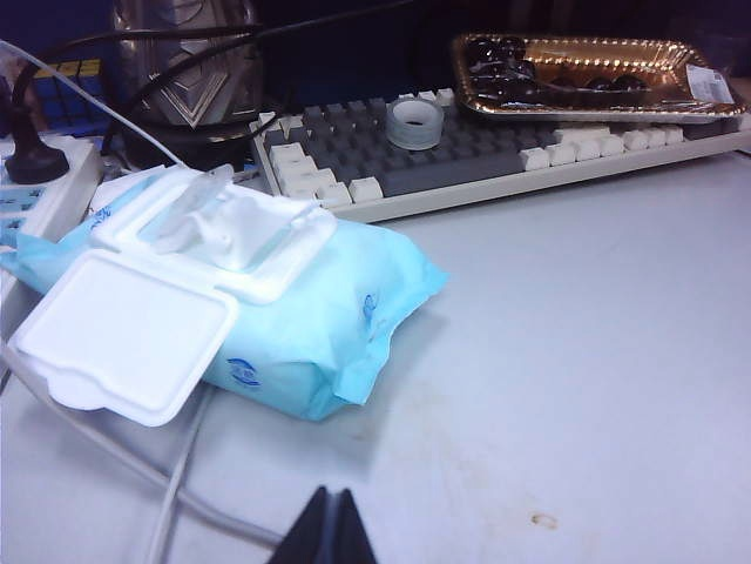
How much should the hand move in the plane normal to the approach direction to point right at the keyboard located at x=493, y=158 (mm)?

92 mm to the right and 40 mm down

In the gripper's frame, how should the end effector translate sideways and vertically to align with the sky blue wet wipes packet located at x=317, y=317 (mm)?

24 mm to the left and 55 mm down

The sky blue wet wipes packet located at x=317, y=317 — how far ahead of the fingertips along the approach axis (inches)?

6 in

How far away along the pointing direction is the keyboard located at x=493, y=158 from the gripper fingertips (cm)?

36 cm

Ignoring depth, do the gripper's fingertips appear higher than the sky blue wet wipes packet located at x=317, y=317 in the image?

no

